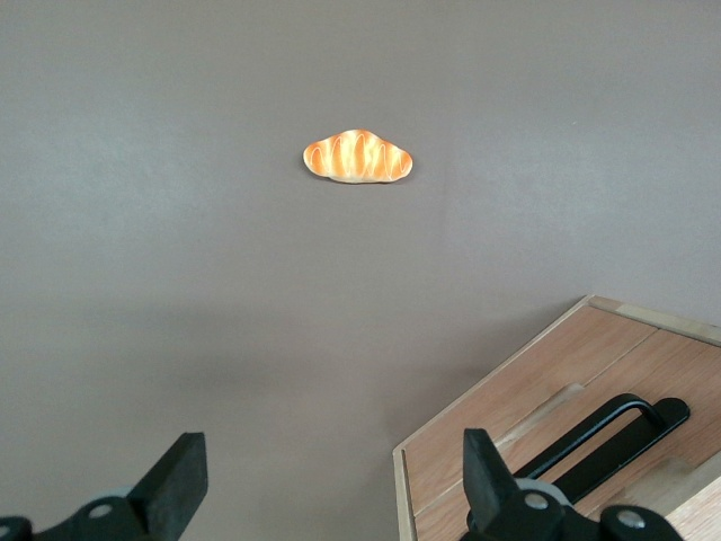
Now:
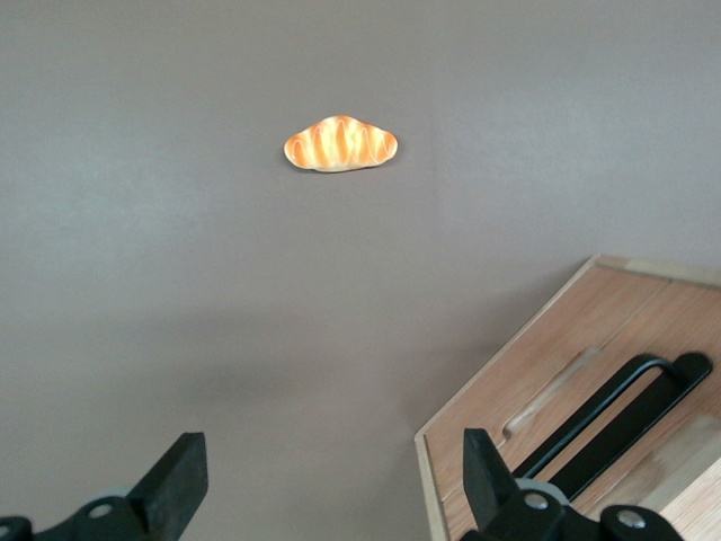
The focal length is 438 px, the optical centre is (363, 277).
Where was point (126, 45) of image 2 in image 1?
[164, 35]
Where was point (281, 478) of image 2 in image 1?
[256, 476]
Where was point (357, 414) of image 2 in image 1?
[340, 421]
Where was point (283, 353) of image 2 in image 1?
[275, 352]
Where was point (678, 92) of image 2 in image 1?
[684, 151]
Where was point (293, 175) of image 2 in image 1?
[308, 180]
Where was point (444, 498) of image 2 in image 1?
[416, 513]
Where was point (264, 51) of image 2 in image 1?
[296, 58]
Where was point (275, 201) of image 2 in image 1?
[287, 203]
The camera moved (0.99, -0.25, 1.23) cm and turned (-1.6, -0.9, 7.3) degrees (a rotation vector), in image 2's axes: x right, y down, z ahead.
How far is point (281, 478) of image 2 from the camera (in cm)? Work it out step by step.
Same point in image 1: (256, 476)
Lens distortion: small
With the camera's turn undone = (256, 476) rotated by (1.6, 0.9, -7.3) degrees = (289, 472)
Shift in x = 289 - 281 = 8 px, too small to triangulate
Depth ≈ 59.4 cm
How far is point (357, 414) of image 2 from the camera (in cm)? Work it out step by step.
Same point in image 1: (340, 421)
Lens distortion: small
With the camera's turn undone = (340, 421) rotated by (1.6, 0.9, -7.3) degrees = (365, 409)
Shift in x = 365 - 357 = 8 px, too small to triangulate
Depth ≈ 58.1 cm
